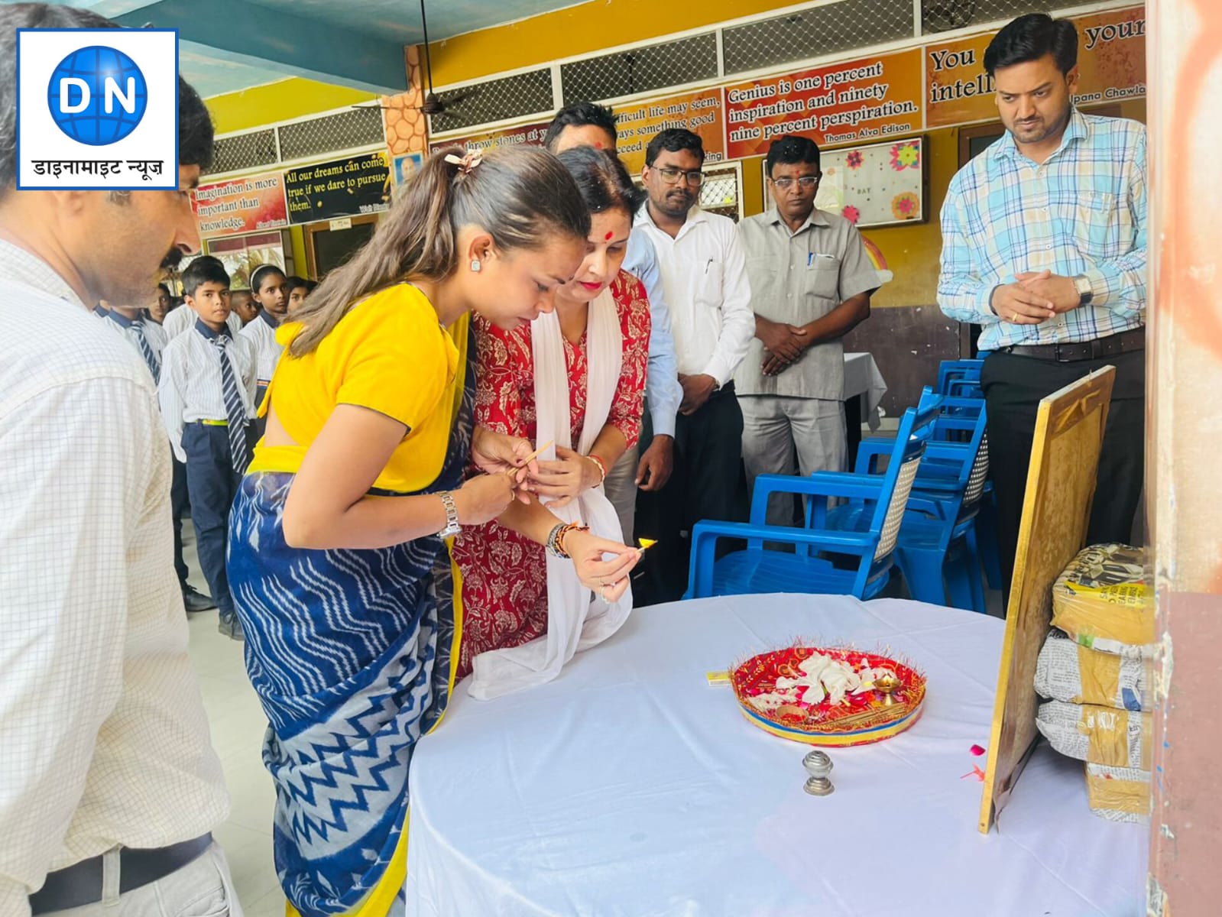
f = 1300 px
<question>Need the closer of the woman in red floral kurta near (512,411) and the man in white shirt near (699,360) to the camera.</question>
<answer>the woman in red floral kurta</answer>
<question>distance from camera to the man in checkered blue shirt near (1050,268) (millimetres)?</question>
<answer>~2737 mm</answer>
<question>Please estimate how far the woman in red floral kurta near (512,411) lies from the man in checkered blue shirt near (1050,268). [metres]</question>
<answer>~1.252 m</answer>
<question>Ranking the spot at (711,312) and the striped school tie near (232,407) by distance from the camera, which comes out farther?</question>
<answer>the striped school tie near (232,407)</answer>
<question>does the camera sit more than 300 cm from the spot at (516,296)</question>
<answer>no</answer>
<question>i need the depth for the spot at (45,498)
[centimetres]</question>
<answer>~144.8 cm</answer>
